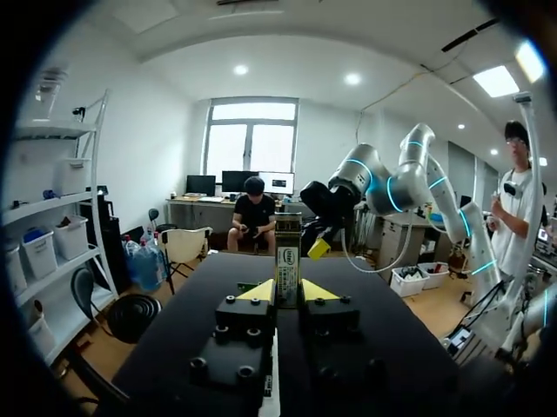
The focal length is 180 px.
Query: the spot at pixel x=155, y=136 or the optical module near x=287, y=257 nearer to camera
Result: The optical module near x=287, y=257
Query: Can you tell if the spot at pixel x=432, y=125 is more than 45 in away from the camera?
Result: Yes
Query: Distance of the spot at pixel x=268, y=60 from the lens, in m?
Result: Approximately 1.705 m
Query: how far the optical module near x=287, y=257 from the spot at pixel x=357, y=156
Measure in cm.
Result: Approximately 42.5 cm
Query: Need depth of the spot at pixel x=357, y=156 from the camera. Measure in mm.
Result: Approximately 451 mm
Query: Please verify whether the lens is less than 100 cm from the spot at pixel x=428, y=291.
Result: No
